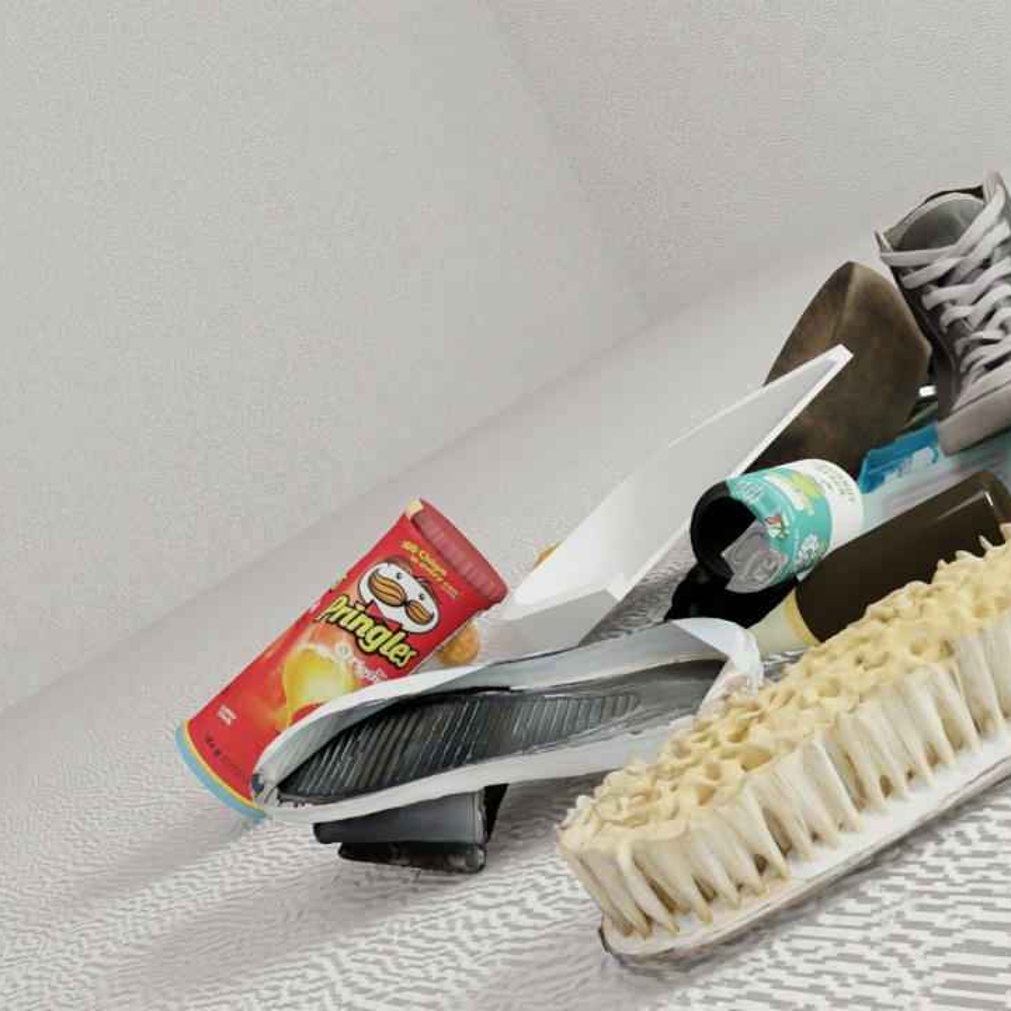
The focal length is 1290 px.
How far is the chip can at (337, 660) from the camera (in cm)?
83.0
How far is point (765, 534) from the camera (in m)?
0.614
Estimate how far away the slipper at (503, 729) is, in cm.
61.0
